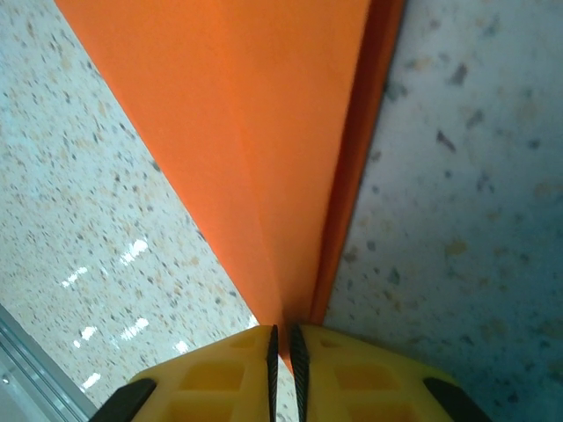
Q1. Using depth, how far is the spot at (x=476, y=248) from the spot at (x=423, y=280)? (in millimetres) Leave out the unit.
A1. 12

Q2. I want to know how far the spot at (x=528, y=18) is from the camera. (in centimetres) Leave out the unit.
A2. 4.7

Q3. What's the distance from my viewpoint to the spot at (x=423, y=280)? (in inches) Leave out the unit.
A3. 2.7

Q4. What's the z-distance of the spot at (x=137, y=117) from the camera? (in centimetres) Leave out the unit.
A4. 9.7

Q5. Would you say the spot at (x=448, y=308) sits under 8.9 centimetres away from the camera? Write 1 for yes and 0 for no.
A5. 1

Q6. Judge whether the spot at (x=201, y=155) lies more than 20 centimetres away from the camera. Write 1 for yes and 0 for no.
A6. 0

